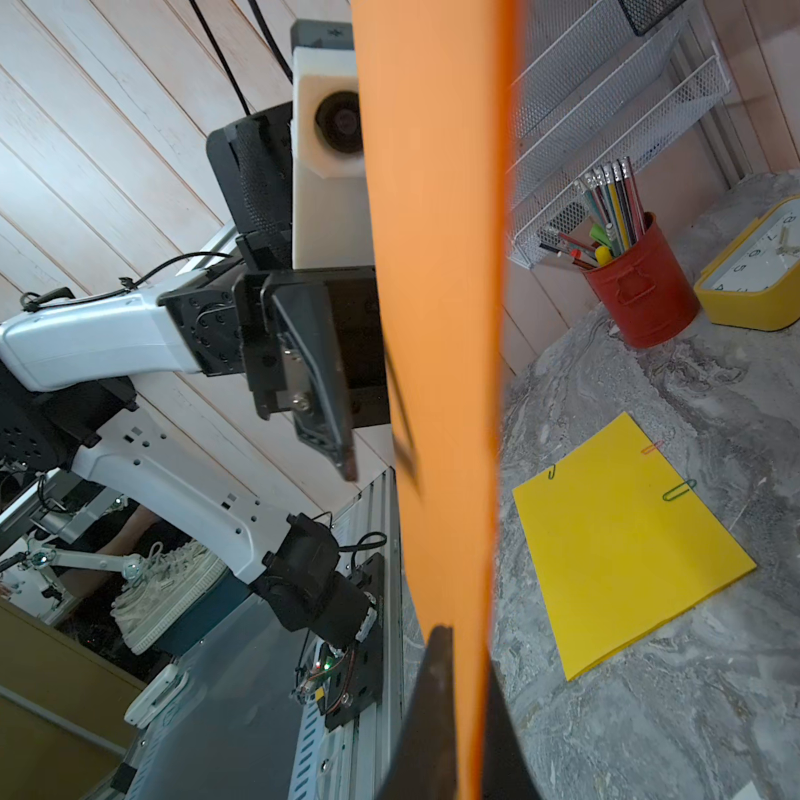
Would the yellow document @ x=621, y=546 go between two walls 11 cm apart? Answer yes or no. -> no
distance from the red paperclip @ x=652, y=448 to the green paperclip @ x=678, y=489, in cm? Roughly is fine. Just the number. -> 6
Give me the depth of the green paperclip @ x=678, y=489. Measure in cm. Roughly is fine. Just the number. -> 37
